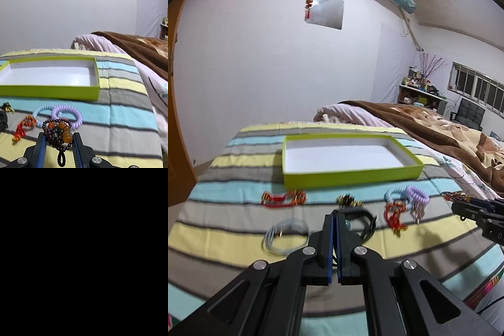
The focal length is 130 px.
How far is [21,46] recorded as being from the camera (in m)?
1.21

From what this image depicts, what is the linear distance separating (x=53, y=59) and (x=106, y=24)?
1368mm

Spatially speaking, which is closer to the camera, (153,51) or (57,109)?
(57,109)

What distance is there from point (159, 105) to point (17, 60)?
50.3cm

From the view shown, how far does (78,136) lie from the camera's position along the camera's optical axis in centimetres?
10.4

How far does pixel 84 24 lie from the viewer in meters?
1.38

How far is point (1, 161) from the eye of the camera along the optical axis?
125 mm

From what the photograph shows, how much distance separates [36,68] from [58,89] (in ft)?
0.54

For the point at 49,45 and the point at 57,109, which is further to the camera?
the point at 49,45

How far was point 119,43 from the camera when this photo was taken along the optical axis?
0.65m

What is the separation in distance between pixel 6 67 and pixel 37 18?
41.05 inches

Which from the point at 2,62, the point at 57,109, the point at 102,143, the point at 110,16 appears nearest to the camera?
the point at 102,143

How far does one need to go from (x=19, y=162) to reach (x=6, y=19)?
1392 mm

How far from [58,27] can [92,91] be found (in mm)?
1254

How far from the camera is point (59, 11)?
3.904 feet

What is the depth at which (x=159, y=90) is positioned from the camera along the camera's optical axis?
0.39 m

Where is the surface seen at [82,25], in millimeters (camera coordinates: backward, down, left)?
(-1374, -685, -15)

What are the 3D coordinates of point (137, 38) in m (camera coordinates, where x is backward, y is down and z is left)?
(-0.755, -0.308, -0.368)

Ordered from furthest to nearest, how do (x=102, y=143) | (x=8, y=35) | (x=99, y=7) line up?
(x=99, y=7) → (x=8, y=35) → (x=102, y=143)

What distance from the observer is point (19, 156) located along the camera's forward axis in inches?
5.54

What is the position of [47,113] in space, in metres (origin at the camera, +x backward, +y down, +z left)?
(-0.218, 0.053, 0.065)

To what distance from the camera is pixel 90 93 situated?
241 millimetres

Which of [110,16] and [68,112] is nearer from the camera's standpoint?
[68,112]
